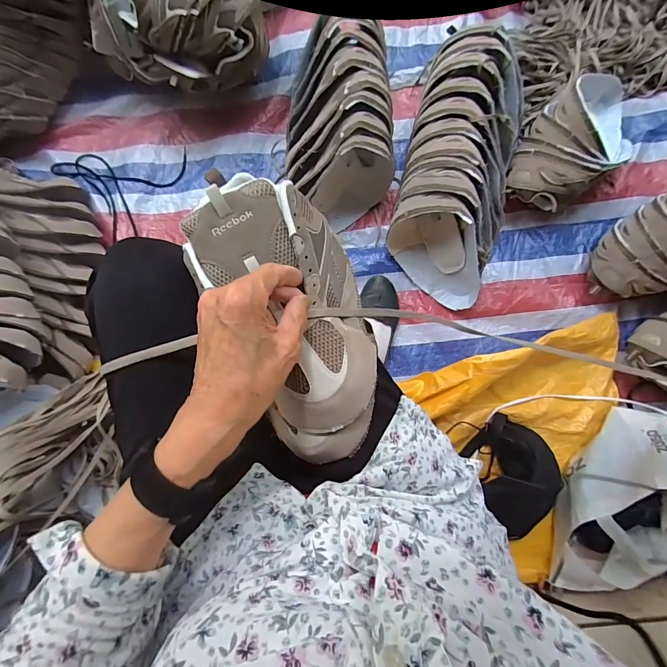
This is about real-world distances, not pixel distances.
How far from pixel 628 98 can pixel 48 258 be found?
1.327 m

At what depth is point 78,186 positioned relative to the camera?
77.1 centimetres

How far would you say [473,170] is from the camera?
646mm

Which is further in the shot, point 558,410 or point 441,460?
point 558,410

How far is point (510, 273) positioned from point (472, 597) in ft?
2.334

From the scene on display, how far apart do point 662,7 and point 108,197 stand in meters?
1.333

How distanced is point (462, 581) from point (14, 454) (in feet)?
1.831

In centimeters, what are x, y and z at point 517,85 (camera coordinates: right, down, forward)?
(37.2, -50.1, 70.8)

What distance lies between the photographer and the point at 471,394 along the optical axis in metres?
0.672

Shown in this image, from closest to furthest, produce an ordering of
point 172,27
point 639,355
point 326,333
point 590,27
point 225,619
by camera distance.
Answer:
point 225,619 → point 326,333 → point 172,27 → point 639,355 → point 590,27

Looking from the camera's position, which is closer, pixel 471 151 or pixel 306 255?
pixel 306 255

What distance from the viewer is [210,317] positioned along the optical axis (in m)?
0.237

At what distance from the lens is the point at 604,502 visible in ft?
1.971

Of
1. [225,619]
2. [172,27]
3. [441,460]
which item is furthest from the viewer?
[172,27]

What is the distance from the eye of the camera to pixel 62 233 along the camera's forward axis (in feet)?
2.420

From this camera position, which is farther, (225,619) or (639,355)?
(639,355)

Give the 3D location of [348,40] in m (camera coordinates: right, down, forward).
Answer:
(0.030, -0.565, 0.676)

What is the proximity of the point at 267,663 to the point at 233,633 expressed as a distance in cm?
3.0

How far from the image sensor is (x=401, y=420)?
0.345 m

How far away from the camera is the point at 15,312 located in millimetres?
572

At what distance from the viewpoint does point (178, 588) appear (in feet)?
0.961

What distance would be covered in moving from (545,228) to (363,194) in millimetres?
419

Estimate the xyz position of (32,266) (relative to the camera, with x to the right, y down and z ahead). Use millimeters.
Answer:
(-612, -136, 713)
